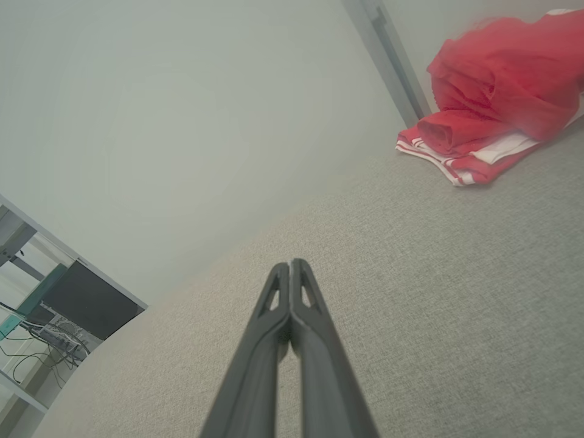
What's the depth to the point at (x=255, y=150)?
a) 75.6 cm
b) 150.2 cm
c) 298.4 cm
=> a
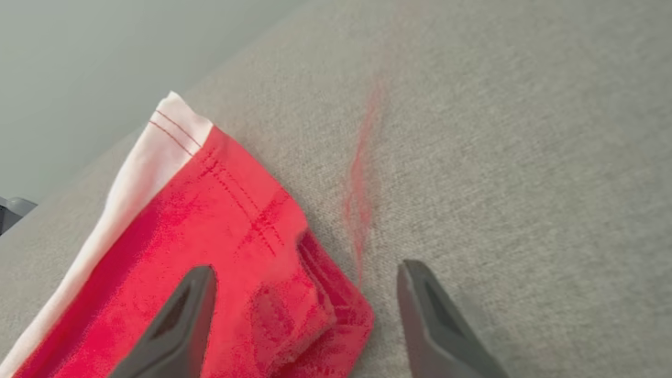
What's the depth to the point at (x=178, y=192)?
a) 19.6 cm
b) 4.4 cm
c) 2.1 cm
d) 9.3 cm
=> a
